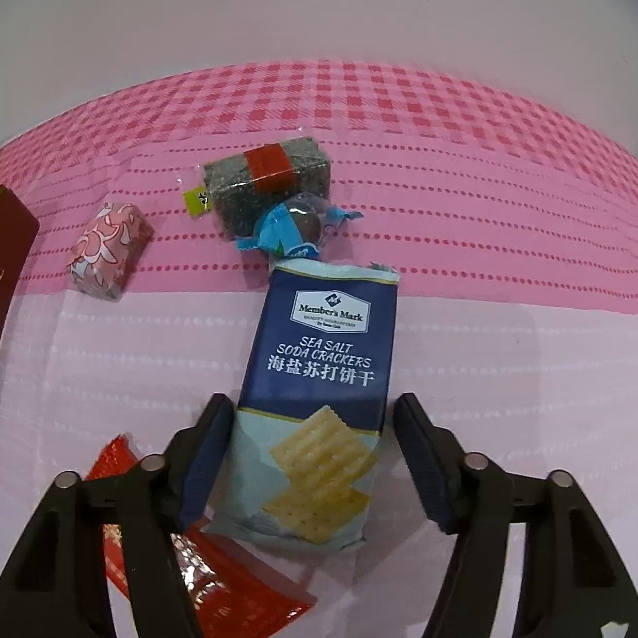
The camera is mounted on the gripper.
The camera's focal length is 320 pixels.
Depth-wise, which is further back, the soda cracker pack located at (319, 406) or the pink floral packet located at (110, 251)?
The pink floral packet.
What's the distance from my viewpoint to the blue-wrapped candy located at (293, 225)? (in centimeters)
12.8cm from the camera.
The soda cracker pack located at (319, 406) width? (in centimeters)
It measures about 5.3cm.
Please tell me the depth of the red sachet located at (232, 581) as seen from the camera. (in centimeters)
Roughly 8.4cm from the viewpoint.
